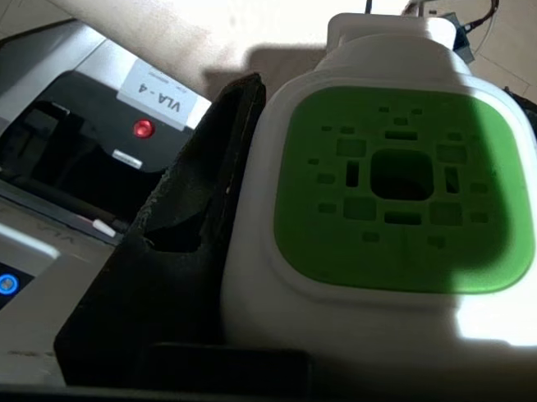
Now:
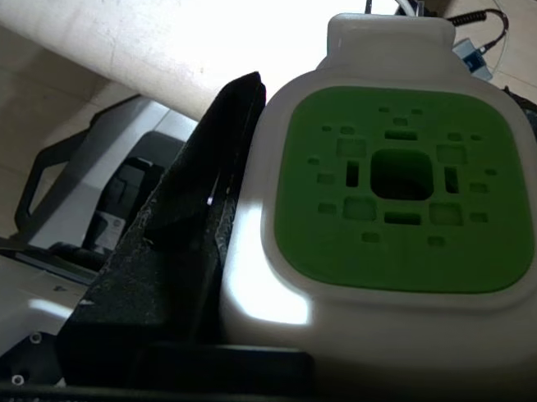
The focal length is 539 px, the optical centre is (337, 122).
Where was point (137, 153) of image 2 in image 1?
[50, 97]
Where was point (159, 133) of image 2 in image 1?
[81, 74]
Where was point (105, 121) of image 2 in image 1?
[12, 51]
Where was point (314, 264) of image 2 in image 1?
on the gripper
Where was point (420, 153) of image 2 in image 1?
on the gripper
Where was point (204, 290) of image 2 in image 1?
on the gripper
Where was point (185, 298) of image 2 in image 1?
on the gripper
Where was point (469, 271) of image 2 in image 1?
on the gripper
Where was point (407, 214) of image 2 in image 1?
on the gripper
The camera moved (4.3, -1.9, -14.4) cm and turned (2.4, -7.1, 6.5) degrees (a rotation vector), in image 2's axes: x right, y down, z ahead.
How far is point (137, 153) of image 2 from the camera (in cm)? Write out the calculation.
Same point in image 1: (50, 97)
Lens distortion: small
Corrected for the turn = (50, 97) rotated by (-2.4, 7.1, -6.5) degrees = (131, 148)
Shift in x = 131 - 137 = -6 px, too small to triangulate
Depth by eye: about 89.8 cm
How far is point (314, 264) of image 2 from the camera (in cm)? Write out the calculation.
Same point in image 1: it moves with the camera, so can't triangulate
Depth by eye: about 7.1 cm
